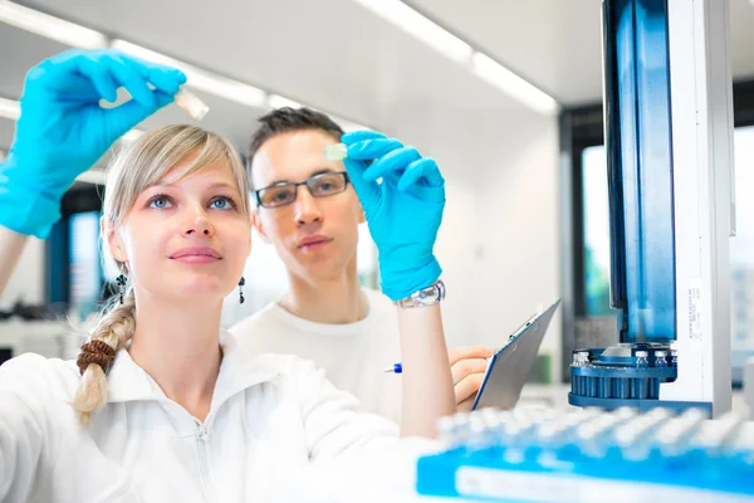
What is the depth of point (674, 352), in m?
0.807
